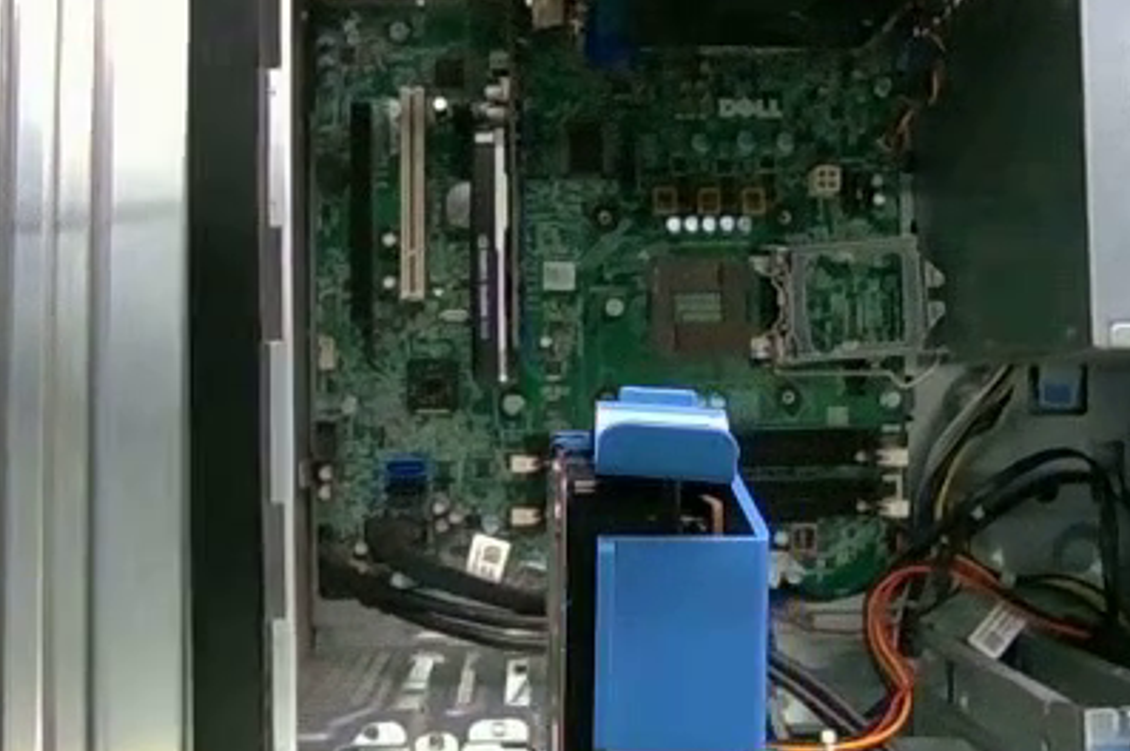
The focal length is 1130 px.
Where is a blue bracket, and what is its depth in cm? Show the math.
Pixel: (681, 601)
Endpoints: (600, 573), (768, 572)
Size in the image = √((768 − 600)² + (573 − 572)²) = 168 px
True size ≈ 1.8 cm
Depth = focal length × true size / size in the image = 1130 × 1.8 / 168 = 12.1 cm
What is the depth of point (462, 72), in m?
0.462
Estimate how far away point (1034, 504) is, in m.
0.479
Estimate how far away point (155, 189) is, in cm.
47.3
